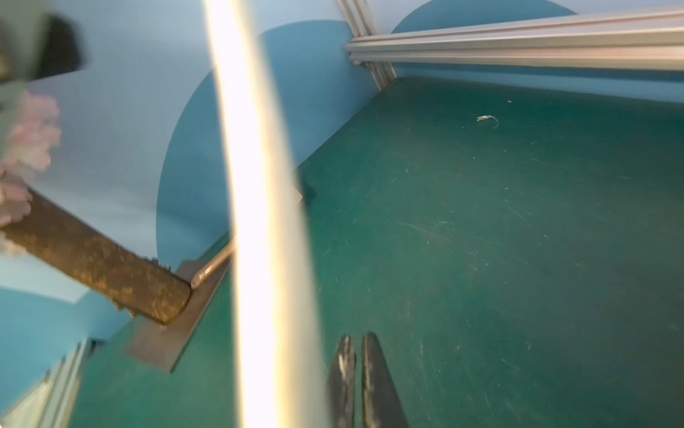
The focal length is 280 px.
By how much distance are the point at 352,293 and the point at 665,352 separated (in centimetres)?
22.1

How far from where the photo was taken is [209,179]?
20.36 inches

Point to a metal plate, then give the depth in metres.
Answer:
[163,338], 0.420 metres

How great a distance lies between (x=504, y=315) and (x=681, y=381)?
3.42 inches

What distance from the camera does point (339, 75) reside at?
54.8cm

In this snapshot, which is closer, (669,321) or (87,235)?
(669,321)

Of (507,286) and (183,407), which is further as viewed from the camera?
(183,407)

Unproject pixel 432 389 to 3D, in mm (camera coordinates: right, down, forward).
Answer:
(66, 117, 209)

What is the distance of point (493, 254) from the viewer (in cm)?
24.2

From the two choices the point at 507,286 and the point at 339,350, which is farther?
the point at 507,286

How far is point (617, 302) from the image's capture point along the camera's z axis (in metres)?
0.180

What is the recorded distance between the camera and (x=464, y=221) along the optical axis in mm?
277

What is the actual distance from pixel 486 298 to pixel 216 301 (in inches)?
13.89

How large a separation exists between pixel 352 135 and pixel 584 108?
328mm

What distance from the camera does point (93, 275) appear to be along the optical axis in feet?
1.176

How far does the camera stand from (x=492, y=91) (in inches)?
14.76

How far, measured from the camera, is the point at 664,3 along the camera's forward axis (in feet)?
0.692

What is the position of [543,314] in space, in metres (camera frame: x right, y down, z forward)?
(0.143, 0.066, 0.198)
